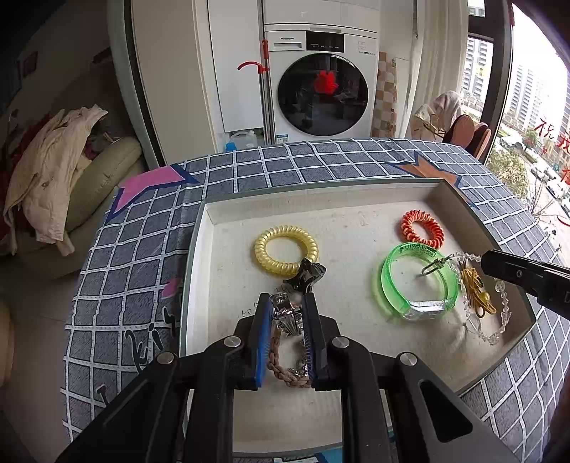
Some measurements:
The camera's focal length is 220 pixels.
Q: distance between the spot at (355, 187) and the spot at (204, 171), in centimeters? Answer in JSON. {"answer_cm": 22.3}
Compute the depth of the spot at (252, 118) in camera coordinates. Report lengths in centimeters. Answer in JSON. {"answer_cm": 106.4}
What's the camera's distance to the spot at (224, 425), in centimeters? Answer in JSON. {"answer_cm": 4.3}
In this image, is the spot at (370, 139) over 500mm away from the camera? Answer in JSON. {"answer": false}
